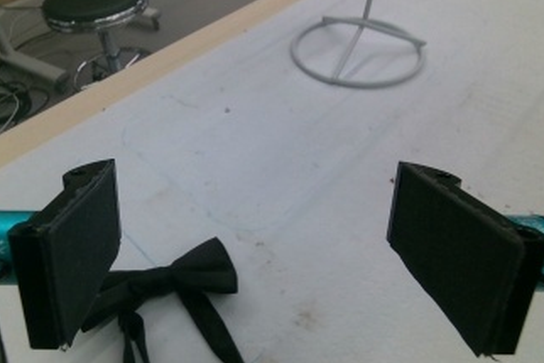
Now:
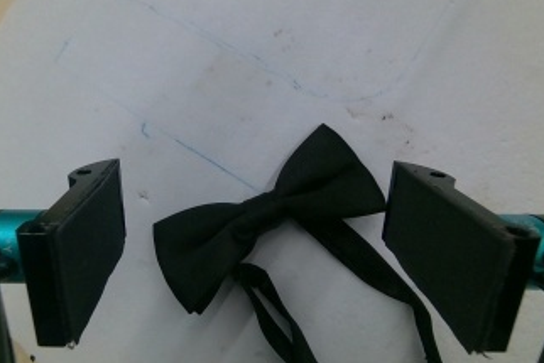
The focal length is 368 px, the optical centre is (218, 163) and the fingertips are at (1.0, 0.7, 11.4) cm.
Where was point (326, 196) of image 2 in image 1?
[204, 278]
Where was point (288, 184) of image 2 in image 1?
[180, 264]
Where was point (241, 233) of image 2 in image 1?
[135, 286]
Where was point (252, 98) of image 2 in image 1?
[178, 215]
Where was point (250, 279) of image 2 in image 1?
[131, 332]
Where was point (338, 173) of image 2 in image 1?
[215, 267]
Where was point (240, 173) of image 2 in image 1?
[154, 257]
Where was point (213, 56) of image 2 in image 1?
[165, 187]
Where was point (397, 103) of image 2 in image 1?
[268, 237]
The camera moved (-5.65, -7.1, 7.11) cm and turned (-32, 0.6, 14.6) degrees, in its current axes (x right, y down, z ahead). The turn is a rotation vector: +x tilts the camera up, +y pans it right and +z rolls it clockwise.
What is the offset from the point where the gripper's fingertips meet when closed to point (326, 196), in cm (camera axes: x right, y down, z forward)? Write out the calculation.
Same point in image 1: (204, 278)
Lens distortion: small
With the camera's turn undone = (204, 278) rotated by (32, -0.6, -14.6) degrees = (203, 69)
Disparity in y = 69 − 196 = -127 px
Pixels from centre = 69 − 163 = -94 px
Depth = (focal length × move down − pixels from centre × move ahead) / disparity = (368 × (-7.1) − (-94) × 7.11) / (-127) = (-2612.8 − (-668.34)) / (-127) = -1944.46 / (-127) = 15.3 cm
Right of the camera = (x − centre x) × depth / focal length = (326 − 218) × 15.3 / 368 = 4.5 cm
Down from the camera = (y − centre y) × depth / focal length = (196 − 163) × 15.3 / 368 = 1.4 cm
From the fingertips = (right, down, depth) − fingertips = (4.5, 1.4, 15.3) − (1.0, 0.7, 11.4) = (3.5, 0.7, 3.9) cm
Would closing now pinch that exact spot? no
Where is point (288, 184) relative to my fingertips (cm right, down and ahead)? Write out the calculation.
Same point in image 1: (180, 264)
Lens distortion: small
With the camera's turn undone = (180, 264) rotated by (32, -0.6, -14.6) degrees = (176, 62)
Disparity in y = 62 − 184 = -122 px
Pixels from centre = 62 − 163 = -101 px
Depth = (focal length × move down − pixels from centre × move ahead) / disparity = (368 × (-7.1) − (-101) × 7.11) / (-122) = (-2612.8 − (-718.11)) / (-122) = -1894.69 / (-122) = 15.5 cm
Right of the camera = (x − centre x) × depth / focal length = (288 − 218) × 15.5 / 368 = 2.9 cm
Down from the camera = (y − centre y) × depth / focal length = (184 − 163) × 15.5 / 368 = 0.9 cm
From the fingertips = (right, down, depth) − fingertips = (2.9, 0.9, 15.5) − (1.0, 0.7, 11.4) = (1.9, 0.2, 4.1) cm
Would closing now pinch that exact spot? no
